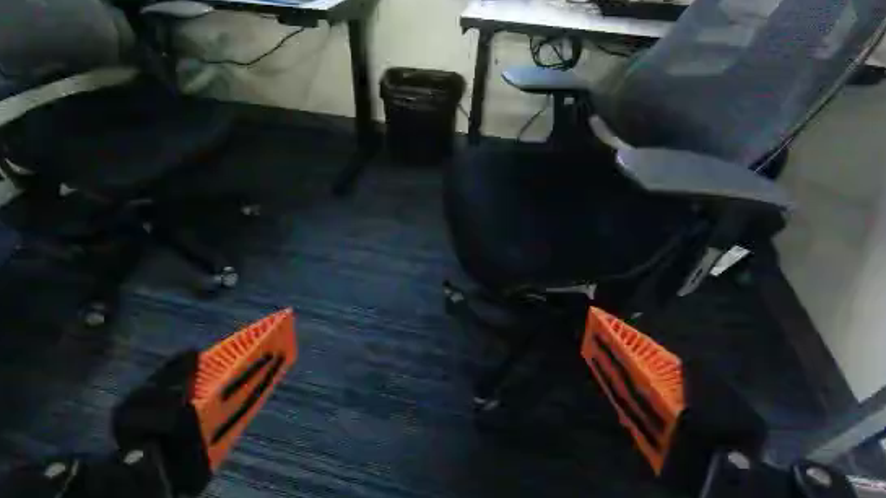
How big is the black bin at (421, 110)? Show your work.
Real size ≈ 43.4 cm
Opposite edges: (421, 69), (421, 163)
Size in the image = 163 - 69 = 94 px
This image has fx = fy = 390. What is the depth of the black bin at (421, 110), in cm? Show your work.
Distance from the camera = focal length · real size / size in the image = 390 · 43.4 / 94 = 180.1 cm
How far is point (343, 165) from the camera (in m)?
1.904
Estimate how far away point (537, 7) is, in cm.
131.3
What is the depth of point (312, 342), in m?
1.154
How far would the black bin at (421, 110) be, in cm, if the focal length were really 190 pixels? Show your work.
Distance from the camera = focal length · real size / size in the image = 190 · 43.4 / 94 = 87.7 cm
